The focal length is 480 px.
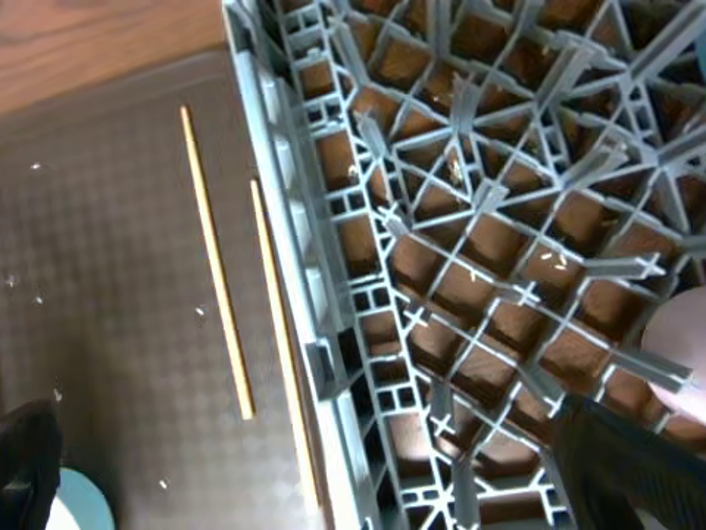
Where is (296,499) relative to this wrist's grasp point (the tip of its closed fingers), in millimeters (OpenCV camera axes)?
(-32, 134, 244)

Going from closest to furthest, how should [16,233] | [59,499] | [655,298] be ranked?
[655,298] → [59,499] → [16,233]

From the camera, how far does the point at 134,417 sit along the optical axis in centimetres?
36.4

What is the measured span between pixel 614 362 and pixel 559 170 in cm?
11.9

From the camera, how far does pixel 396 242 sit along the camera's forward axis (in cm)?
33.0

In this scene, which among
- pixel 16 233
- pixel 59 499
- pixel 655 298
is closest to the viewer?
pixel 655 298

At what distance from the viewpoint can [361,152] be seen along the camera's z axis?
0.33 meters

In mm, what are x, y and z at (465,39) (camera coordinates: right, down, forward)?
(74, -151, 324)

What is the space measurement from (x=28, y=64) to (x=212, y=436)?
0.35 meters

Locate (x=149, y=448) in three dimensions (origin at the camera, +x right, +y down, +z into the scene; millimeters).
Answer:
(-160, 144, 361)

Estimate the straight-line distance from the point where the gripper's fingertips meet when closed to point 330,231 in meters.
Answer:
0.23

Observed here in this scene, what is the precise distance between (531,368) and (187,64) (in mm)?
320

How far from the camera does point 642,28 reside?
302 millimetres

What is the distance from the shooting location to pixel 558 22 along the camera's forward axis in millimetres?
311

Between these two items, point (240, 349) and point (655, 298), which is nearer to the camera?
point (655, 298)

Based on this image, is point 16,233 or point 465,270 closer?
point 465,270

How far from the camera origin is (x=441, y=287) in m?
0.33

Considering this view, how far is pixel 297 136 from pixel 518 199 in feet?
0.47

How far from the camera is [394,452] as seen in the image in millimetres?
329

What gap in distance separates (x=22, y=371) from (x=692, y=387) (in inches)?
18.22

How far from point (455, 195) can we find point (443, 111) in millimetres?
59

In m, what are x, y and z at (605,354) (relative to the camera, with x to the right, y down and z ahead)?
(0.155, 0.055, 0.308)

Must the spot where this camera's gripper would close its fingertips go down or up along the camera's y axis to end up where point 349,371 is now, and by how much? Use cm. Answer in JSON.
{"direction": "down", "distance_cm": 3.4}

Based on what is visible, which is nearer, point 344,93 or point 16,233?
point 344,93

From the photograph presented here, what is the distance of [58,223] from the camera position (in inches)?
14.93

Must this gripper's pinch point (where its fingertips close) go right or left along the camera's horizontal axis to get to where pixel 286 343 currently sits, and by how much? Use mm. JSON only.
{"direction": "left", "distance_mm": 40}

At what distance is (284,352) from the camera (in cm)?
34.0
